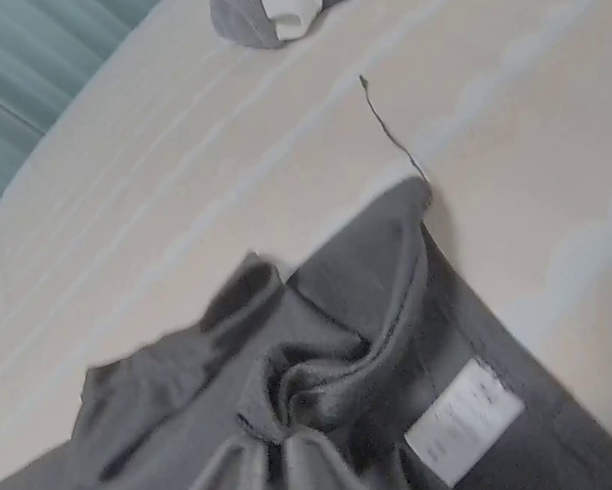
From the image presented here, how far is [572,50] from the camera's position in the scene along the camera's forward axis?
0.13 meters

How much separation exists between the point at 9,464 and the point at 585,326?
1.243 feet

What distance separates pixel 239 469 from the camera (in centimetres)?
7.4

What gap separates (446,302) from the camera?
11.5 centimetres

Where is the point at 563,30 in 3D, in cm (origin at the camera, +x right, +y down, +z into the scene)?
(11.3, -9.0, 13.7)

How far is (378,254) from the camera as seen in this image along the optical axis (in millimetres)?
129

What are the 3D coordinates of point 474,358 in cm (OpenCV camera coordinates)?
(4.8, 3.2, 10.3)

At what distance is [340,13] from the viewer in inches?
9.94

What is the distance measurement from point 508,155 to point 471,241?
0.04 m

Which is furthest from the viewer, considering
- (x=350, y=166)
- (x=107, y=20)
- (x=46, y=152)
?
(x=107, y=20)

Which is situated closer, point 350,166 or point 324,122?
point 350,166

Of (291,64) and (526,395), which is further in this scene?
(291,64)

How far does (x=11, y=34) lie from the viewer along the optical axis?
1098mm

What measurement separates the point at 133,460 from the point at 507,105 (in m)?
0.21

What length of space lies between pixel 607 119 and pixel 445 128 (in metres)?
0.06

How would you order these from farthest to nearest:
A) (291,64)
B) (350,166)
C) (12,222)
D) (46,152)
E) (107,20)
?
(107,20)
(46,152)
(12,222)
(291,64)
(350,166)

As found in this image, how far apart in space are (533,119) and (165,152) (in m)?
0.28

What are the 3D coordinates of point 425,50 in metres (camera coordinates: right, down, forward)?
(0.063, -0.098, 0.181)

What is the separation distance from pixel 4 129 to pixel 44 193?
3.877ft

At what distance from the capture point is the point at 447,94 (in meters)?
0.16

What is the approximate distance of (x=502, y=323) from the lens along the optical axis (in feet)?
0.35

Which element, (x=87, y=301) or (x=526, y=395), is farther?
(x=87, y=301)

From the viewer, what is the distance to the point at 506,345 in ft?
0.34
